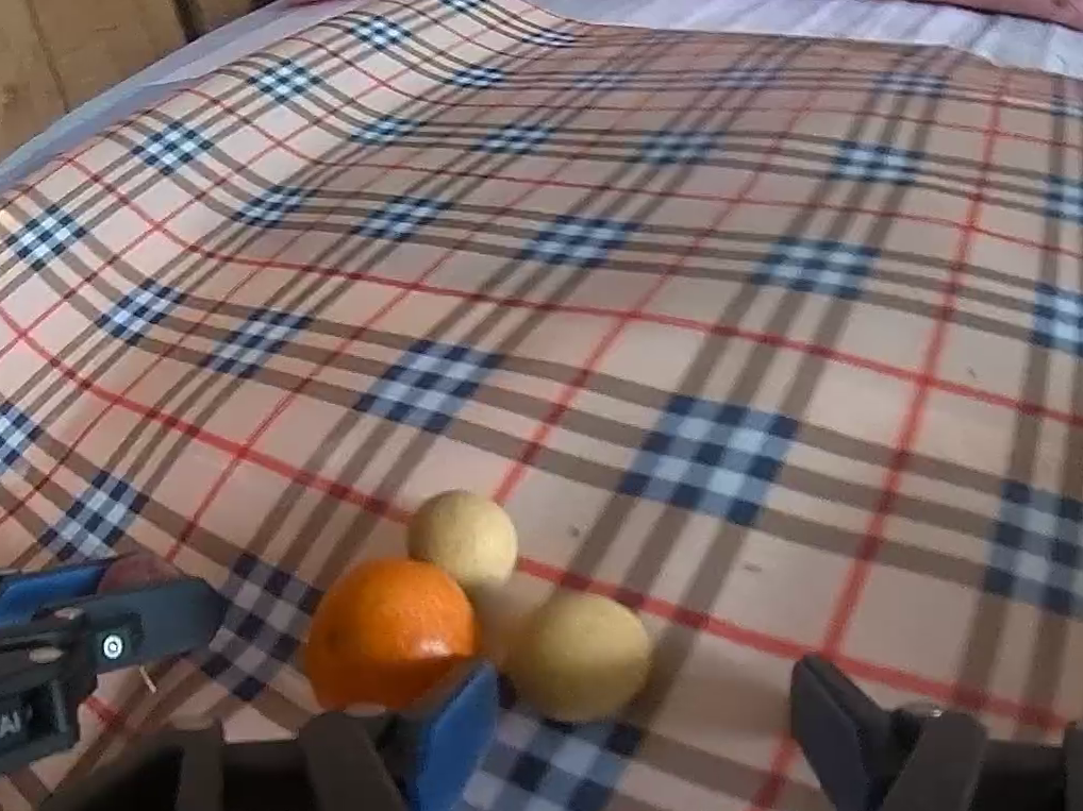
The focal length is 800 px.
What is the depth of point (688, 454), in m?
0.221
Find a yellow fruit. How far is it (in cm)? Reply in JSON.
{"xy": [582, 652], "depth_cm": 16.1}
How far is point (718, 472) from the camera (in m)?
0.215
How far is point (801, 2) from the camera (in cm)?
60.3
